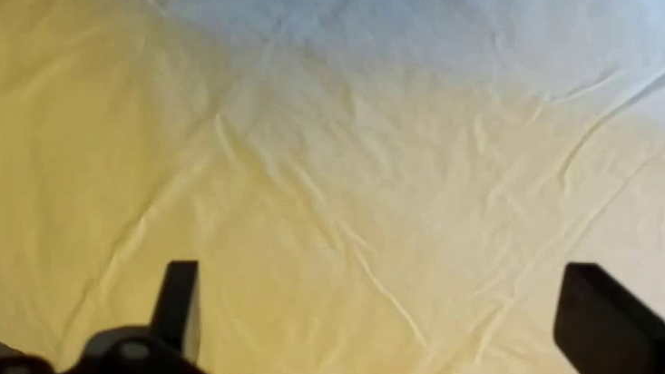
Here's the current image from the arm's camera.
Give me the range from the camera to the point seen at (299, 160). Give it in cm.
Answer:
about 32.6 centimetres
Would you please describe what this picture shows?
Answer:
A wrinkled, light-coloured cloth fills the view, looking yellowish on the left and bluish-grey at the top, with dark gripper parts at the lower left and lower right edges.
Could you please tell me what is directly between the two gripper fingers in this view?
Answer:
Only wrinkled, pale fabric
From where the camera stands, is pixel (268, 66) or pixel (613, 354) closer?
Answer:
pixel (613, 354)
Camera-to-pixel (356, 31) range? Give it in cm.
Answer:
about 32.3 centimetres
